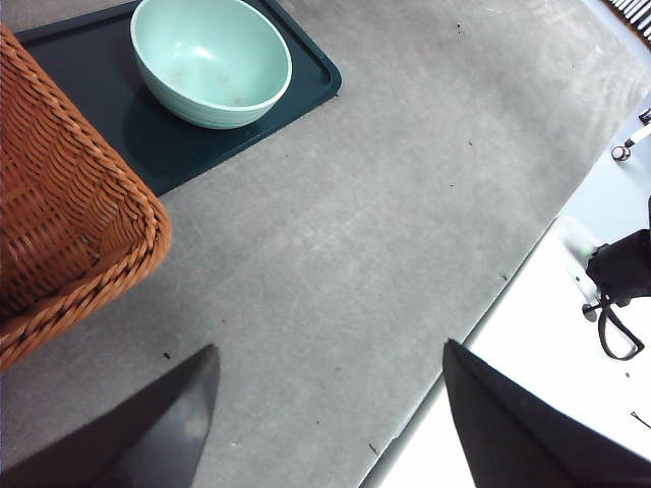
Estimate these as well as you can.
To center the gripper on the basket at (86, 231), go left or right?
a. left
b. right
a.

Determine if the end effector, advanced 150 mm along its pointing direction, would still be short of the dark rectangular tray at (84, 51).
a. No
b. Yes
b.

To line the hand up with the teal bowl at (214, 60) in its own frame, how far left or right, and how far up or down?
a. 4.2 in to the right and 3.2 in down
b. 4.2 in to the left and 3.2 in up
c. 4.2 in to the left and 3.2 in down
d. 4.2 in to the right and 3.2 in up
b.

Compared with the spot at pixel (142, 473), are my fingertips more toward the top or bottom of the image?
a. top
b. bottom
a.

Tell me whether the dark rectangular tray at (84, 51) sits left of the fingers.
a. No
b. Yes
b.

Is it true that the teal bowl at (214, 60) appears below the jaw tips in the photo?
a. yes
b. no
b.

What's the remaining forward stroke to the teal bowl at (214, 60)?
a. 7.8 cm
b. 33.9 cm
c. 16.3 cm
b.

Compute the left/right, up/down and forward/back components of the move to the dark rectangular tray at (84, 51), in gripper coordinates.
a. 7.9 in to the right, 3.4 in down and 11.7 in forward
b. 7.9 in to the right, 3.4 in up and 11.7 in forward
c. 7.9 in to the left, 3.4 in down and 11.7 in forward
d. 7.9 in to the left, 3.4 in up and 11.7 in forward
d.

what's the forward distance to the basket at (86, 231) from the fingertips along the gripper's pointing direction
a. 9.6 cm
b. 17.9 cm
b.

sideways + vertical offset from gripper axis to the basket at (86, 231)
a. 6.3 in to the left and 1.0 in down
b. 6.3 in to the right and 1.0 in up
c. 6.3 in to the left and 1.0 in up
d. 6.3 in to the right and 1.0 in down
a.

